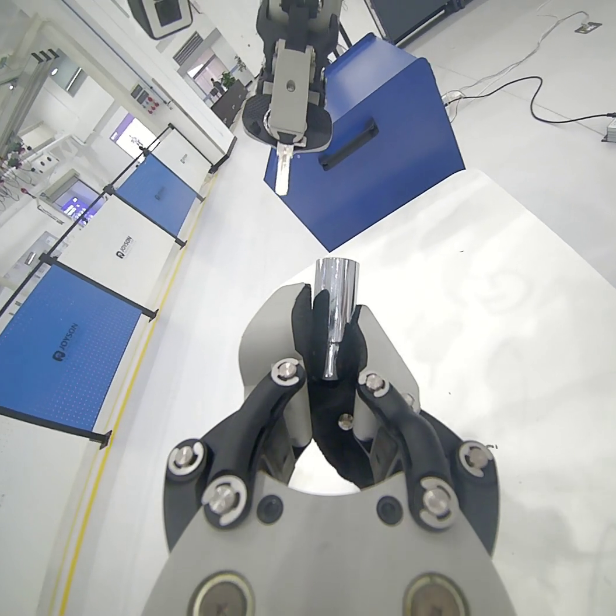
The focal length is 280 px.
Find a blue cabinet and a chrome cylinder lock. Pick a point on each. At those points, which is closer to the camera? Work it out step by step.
Blue cabinet: pixel (384, 147), depth ≈ 60.3 cm
Chrome cylinder lock: pixel (337, 307), depth ≈ 11.6 cm
Depths: 11.6 < 60.3
Closer to the camera: chrome cylinder lock
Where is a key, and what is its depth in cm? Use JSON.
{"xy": [282, 170], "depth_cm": 17.6}
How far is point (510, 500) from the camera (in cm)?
27.4
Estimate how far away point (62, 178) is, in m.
4.270
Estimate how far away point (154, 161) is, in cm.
443.6
